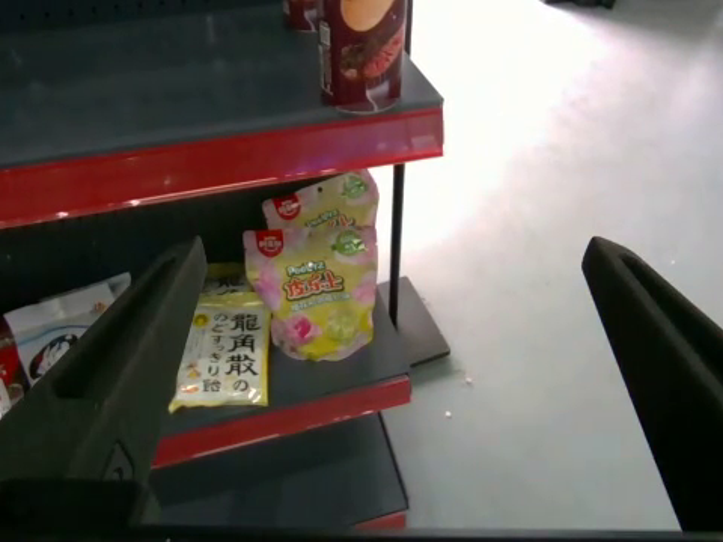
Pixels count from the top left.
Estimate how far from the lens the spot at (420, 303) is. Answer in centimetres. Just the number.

145.2

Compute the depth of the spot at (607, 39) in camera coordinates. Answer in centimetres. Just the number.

280.6

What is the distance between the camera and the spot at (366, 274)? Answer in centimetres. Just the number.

65.2

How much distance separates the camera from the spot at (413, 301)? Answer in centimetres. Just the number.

145.3

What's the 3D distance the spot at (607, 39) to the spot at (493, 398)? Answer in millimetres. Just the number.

2450

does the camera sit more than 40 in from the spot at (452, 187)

yes

